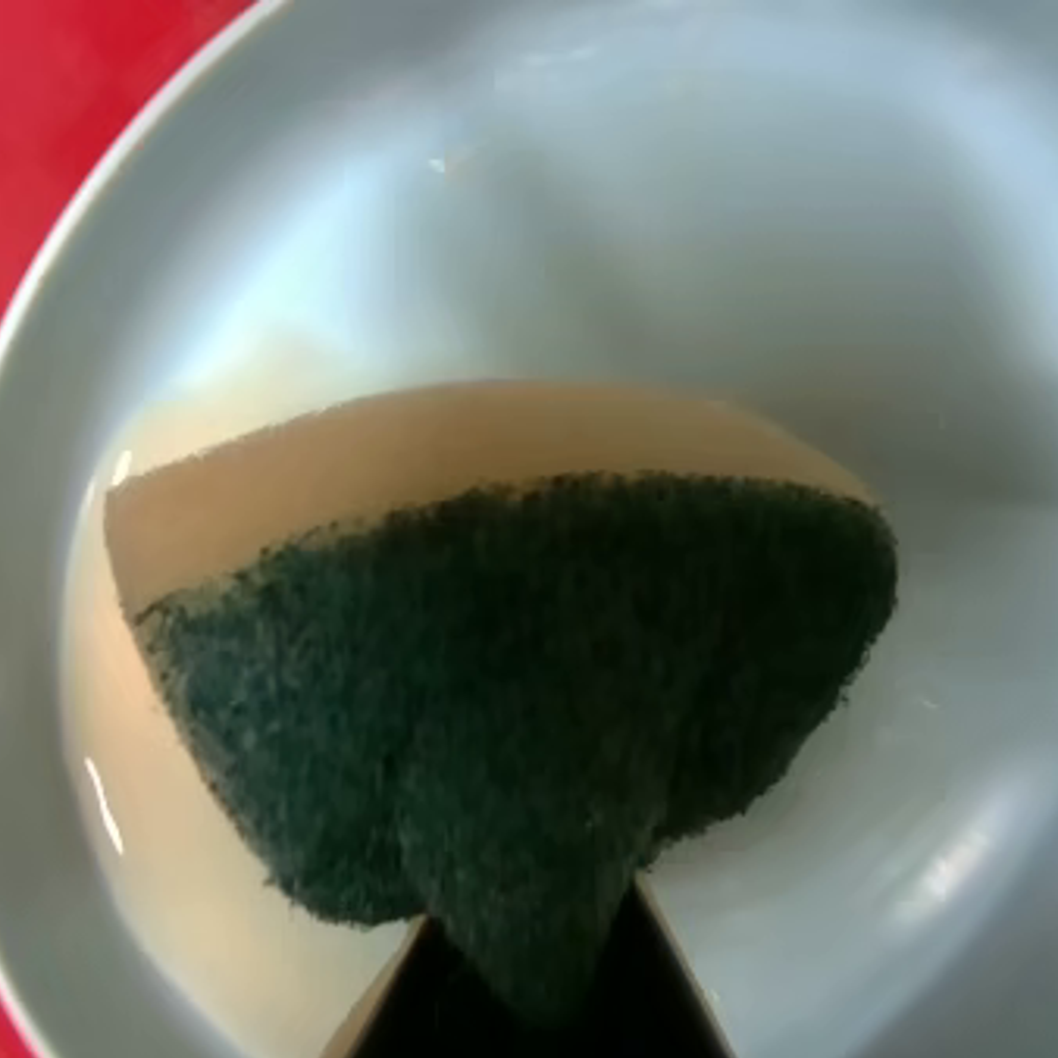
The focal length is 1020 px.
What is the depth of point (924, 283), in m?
0.139
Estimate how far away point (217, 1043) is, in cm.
14.1
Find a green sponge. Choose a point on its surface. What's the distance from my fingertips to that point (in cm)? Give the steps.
Where the fingertips would meet: pixel (537, 926), depth ~ 9.5 cm
Green sponge: pixel (505, 677), depth ~ 6.9 cm
Forward = object depth - fingertip depth = 6.9 - 9.5 = -2.6 cm
Right of the fingertips ~ -0.2 cm
Down from the fingertips ~ -2.6 cm
Straight-line distance = sqrt(forward**2 + right**2 + down**2) = sqrt((-2.6)**2 + (-0.2)**2 + (-2.6)**2) = 3.7 cm
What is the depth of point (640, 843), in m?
0.074
